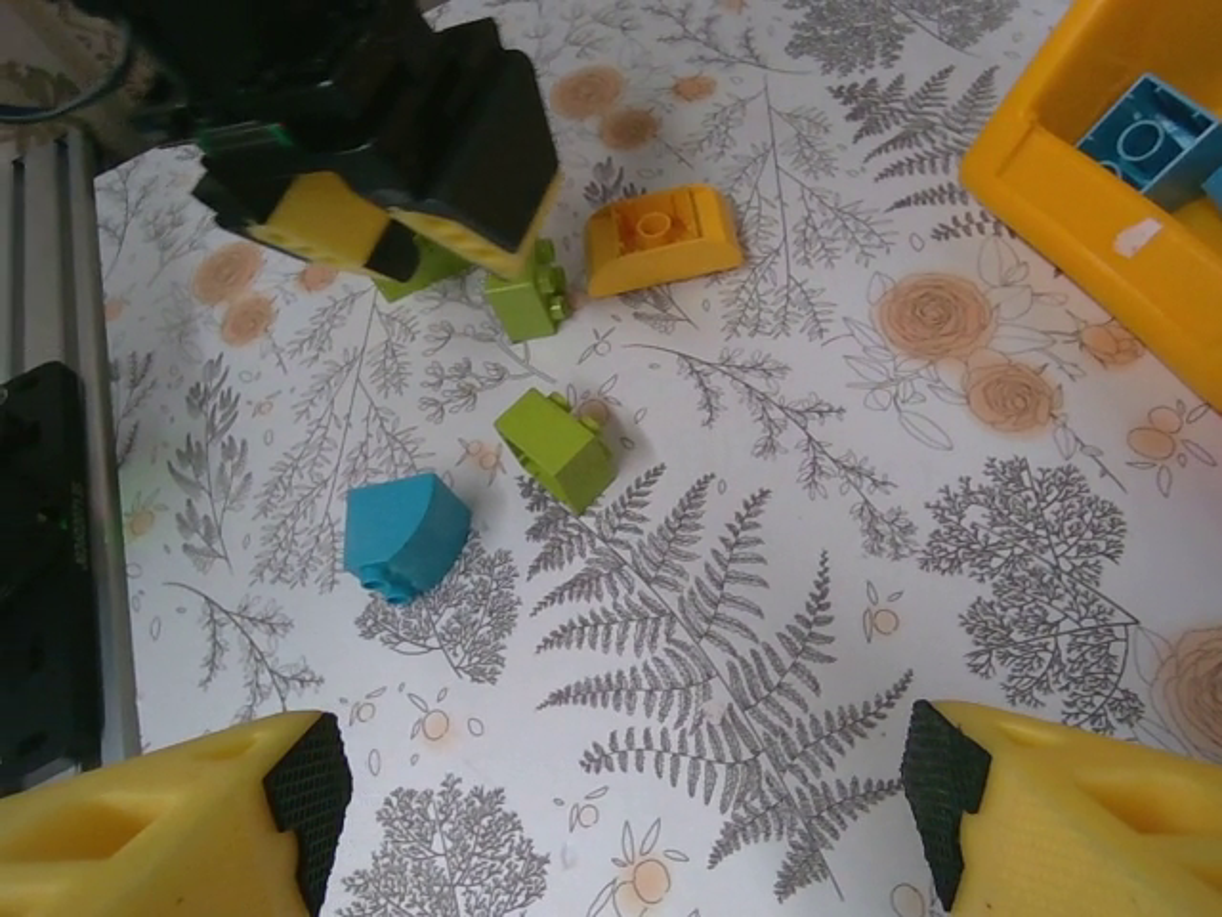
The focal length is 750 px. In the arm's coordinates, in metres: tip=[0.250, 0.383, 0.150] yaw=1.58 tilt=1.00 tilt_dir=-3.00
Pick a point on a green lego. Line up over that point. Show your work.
Green lego: pixel (558, 447)
Where the gripper would land: (721, 831)
Error right in the picture: about -0.040 m
Error up in the picture: about 0.109 m
Picture right, in the arm's axes = (cos(yaw), sin(yaw)) = (cos(1.58), sin(1.58)) = (-0.009, 1.000)
Picture up, in the arm's axes = (-sin(yaw), cos(yaw)) = (-1.000, -0.009)
Move = error right * picture right + error up * picture up = -0.040 * (-0.009, 1.000) + 0.109 * (-1.000, -0.009) = (-0.109, -0.041) m
New position = tip + move = (0.250, 0.383) + (-0.109, -0.041) = (0.141, 0.342) m
Length of the move = sqrt((-0.109)^2 + (-0.041)^2) = 0.116 m
Lined up to begin with (within 0.02 m)? 0.116 >= 0.02, so no
